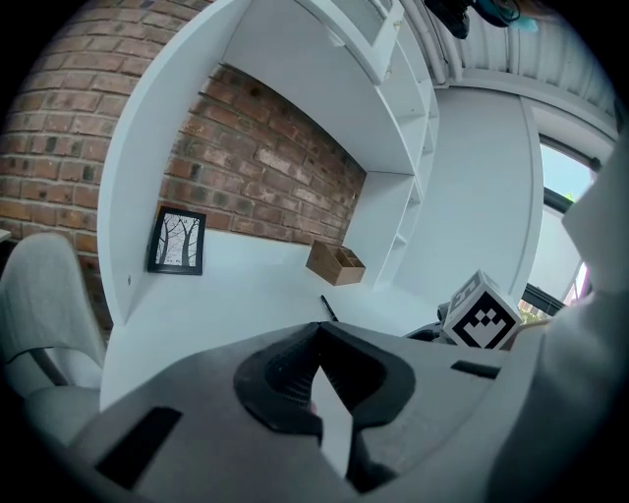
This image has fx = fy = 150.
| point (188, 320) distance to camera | 0.161 m |
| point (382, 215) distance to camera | 0.592 m |
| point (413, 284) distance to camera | 0.729 m |
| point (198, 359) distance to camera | 0.039 m |
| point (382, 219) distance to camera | 0.591 m |
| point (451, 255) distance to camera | 0.629 m |
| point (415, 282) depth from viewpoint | 0.724 m |
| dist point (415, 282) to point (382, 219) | 0.430 m |
